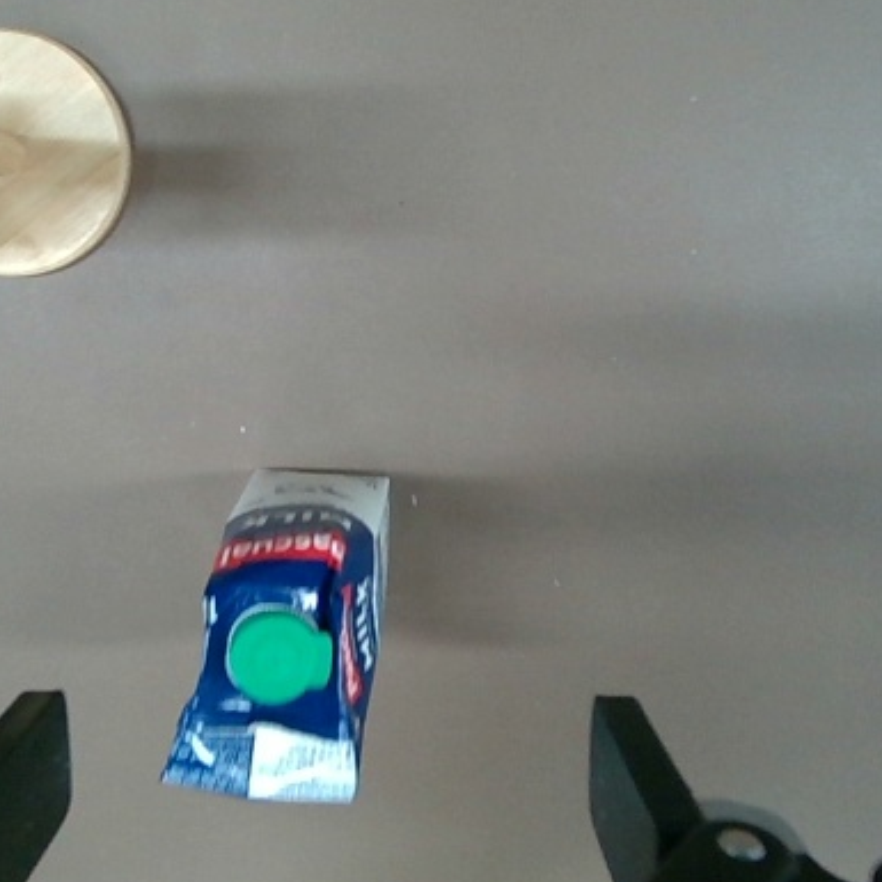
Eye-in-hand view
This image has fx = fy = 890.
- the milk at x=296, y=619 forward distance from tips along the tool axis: 14.1 cm
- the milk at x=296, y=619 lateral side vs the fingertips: Left
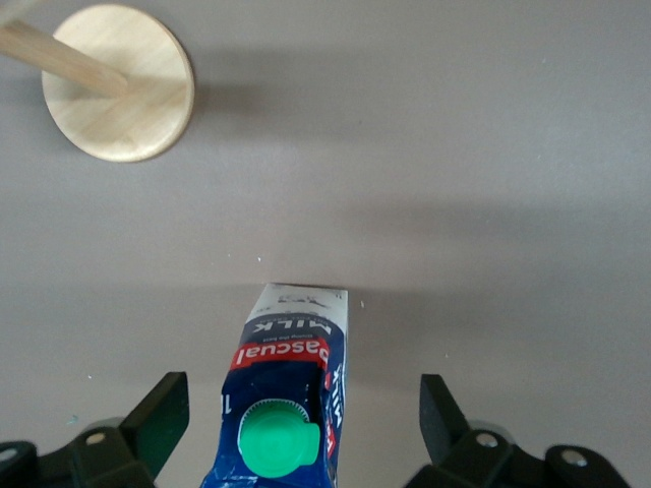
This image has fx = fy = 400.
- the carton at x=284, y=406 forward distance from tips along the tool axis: 0.9 cm
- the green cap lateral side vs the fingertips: Left
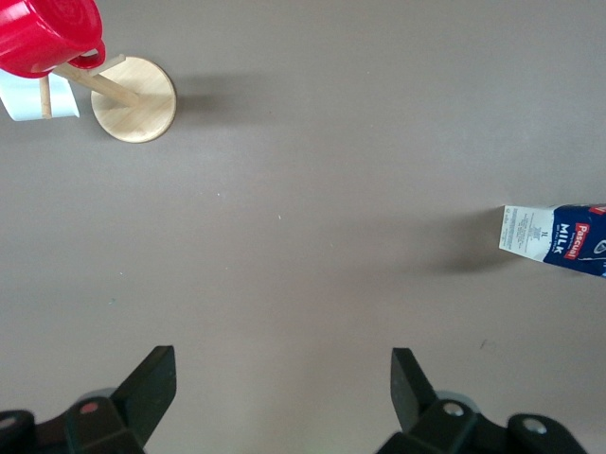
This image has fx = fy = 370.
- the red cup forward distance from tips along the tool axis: 12.3 cm
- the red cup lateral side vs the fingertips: Left
